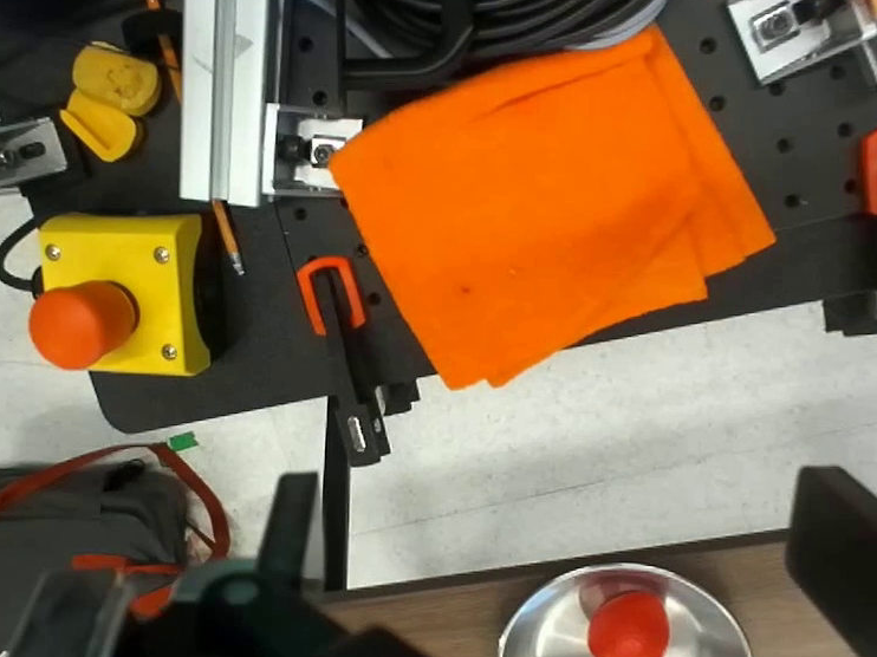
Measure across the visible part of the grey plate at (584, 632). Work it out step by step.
Physical span ≈ 13.7 cm
Edges: (500, 637), (736, 623)
Span in pixels = √((736 - 500)² + (637 - 623)²) = 236 px
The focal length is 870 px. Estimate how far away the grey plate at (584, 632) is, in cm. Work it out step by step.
Distance = focal length × physical span / span in pixels = 870 × 13.7 / 236 = 50.5 cm
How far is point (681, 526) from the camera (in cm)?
117.2
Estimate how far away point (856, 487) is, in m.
0.15
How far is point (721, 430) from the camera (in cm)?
112.6
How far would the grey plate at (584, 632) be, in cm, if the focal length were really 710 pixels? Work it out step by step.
Distance = focal length × physical span / span in pixels = 710 × 13.7 / 236 = 41.2 cm
